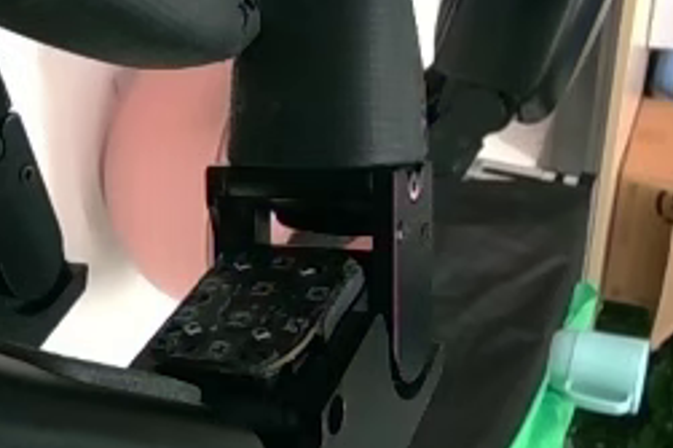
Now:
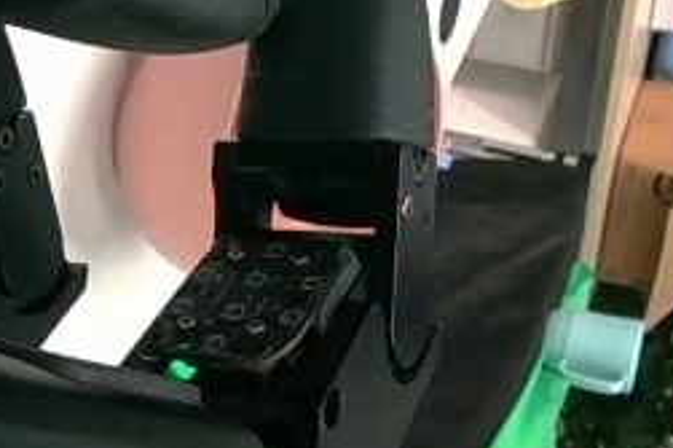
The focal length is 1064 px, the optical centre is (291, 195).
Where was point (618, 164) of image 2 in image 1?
[619, 183]
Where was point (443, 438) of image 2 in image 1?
out of view
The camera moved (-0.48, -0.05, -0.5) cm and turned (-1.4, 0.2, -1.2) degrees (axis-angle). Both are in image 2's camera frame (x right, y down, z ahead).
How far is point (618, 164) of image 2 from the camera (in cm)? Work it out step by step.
Same point in image 1: (619, 183)
Lens distortion: small
Corrected for the turn = (619, 183) rotated by (1.4, -0.2, 1.2) degrees = (616, 164)
Shift in x = 616 - 618 = -2 px, too small to triangulate
Depth ≈ 186.0 cm
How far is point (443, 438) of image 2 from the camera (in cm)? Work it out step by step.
Same point in image 1: out of view, so can't triangulate
Depth ≈ 94.1 cm
